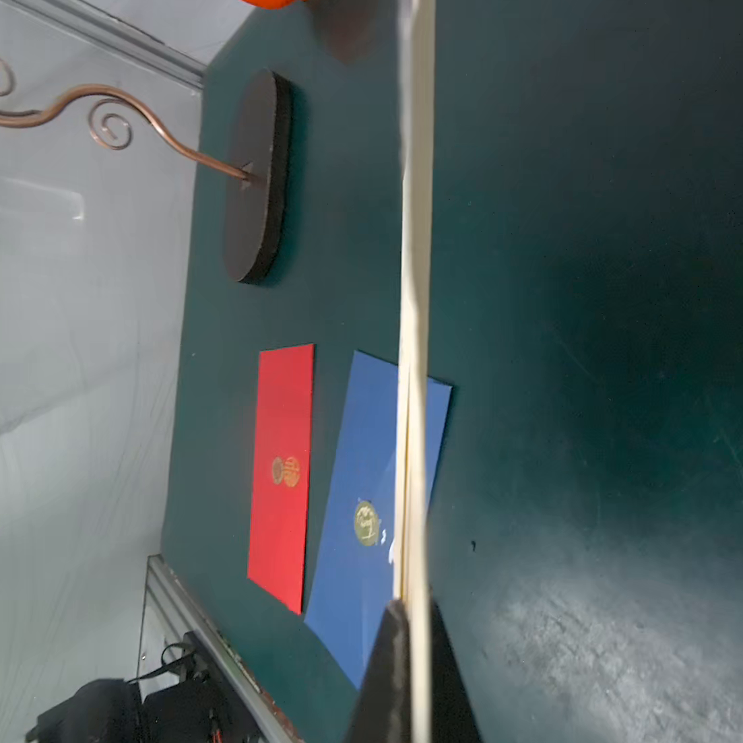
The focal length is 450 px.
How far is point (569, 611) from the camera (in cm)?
21.8
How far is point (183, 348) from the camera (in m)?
0.679
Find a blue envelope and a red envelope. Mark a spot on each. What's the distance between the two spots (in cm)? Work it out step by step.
Blue envelope: at (351, 596), depth ≈ 33.8 cm
Red envelope: at (284, 397), depth ≈ 43.8 cm
Offset in the image plane ≈ 15.3 cm
Depth offset = 43.8 - 33.8 = 10.0 cm
Total distance = √(offset in the image plane² + depth offset²) = √(15.3² + 10.0²) = 18.3 cm
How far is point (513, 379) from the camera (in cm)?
25.2
